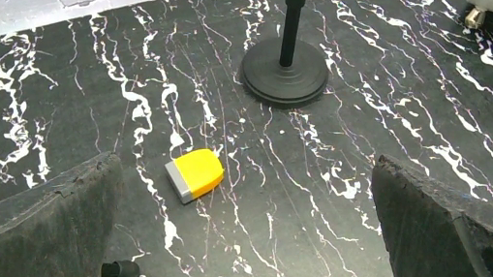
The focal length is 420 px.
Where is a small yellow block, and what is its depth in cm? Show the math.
Pixel: (196, 173)
Opposite edges: (173, 185), (219, 162)
Size in the image = sqrt((219 - 173)^2 + (185 - 162)^2) = 51 px
True size ≈ 5.2 cm
Depth = focal length * true size / size in the image = 420 * 5.2 / 51 = 42.8 cm
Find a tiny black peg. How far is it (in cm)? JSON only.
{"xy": [122, 269], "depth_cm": 36.5}
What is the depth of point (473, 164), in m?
0.472
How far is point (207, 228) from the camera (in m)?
0.416
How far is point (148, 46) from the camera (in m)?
0.567
